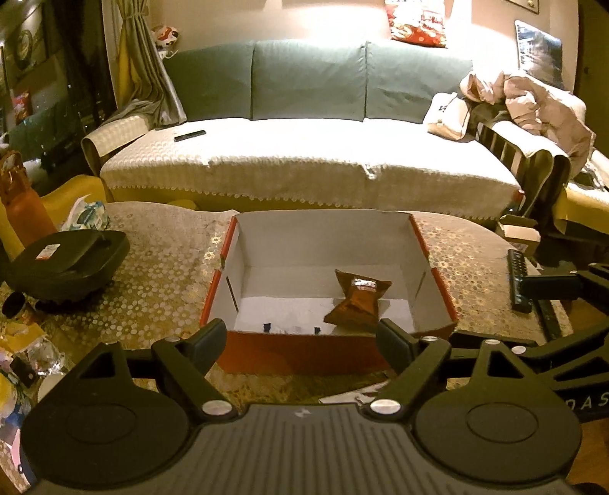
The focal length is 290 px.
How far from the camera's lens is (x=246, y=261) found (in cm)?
48.4

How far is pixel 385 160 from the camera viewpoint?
101.4cm

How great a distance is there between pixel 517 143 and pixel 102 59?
7.912 feet

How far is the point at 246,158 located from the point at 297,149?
0.674 feet

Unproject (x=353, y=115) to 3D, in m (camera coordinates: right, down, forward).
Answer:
(0.266, -0.721, 1.442)

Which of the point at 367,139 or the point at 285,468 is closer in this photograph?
the point at 285,468

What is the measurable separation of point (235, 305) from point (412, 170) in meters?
0.84

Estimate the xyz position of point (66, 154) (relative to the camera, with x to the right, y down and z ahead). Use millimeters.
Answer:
(-1439, -577, 1232)

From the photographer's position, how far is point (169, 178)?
1.14 metres

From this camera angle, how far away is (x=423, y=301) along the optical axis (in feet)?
1.21

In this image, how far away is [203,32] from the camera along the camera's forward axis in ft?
4.51

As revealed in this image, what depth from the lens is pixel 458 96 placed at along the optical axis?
1.20 m

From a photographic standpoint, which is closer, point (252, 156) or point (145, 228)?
point (145, 228)

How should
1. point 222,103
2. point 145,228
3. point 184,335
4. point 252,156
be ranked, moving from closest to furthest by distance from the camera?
point 184,335
point 145,228
point 252,156
point 222,103

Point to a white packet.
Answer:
(291, 328)

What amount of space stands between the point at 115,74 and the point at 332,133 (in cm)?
145.1

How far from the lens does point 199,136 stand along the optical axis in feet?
4.18

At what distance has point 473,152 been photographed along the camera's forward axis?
109.1cm
